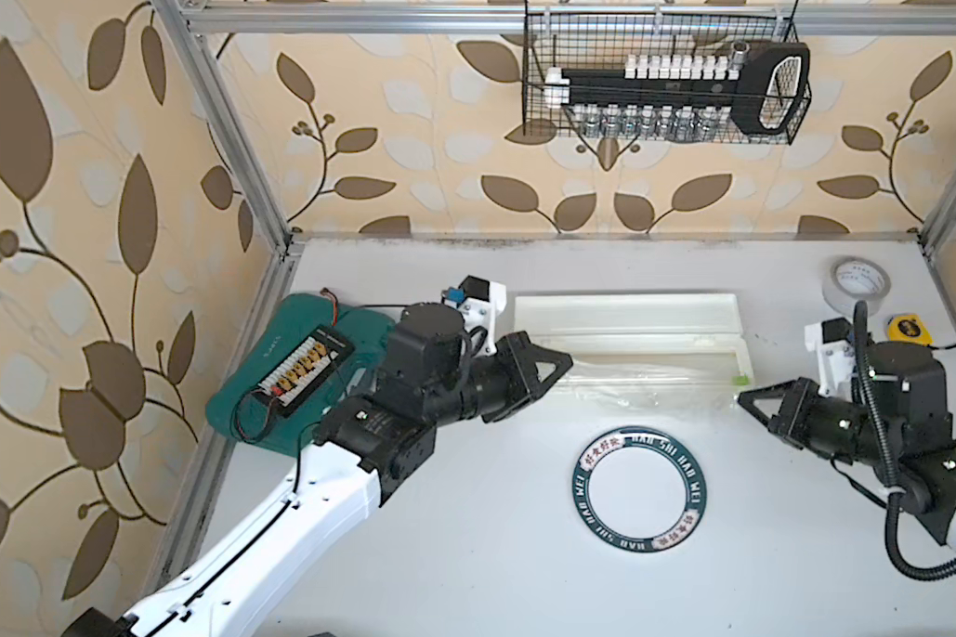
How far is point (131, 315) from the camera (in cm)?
86.8
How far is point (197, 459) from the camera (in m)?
1.018
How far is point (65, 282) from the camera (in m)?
0.761
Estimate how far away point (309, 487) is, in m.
0.514
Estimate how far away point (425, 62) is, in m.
1.003
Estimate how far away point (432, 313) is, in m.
0.604
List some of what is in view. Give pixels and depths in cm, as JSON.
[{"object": "black charger board with cables", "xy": [291, 382], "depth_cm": 96.2}, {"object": "green plastic tool case", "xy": [237, 410], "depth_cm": 93.7}, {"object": "black socket set holder", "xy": [759, 90], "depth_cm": 85.8}]
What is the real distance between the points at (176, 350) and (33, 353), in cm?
25.6
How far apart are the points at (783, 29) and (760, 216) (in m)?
0.383
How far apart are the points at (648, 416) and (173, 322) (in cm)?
67.3
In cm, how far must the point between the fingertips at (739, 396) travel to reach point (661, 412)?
9.3
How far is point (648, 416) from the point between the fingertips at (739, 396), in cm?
10.9
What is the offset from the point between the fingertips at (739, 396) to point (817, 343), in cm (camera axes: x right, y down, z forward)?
7.0, -6.5, -5.4
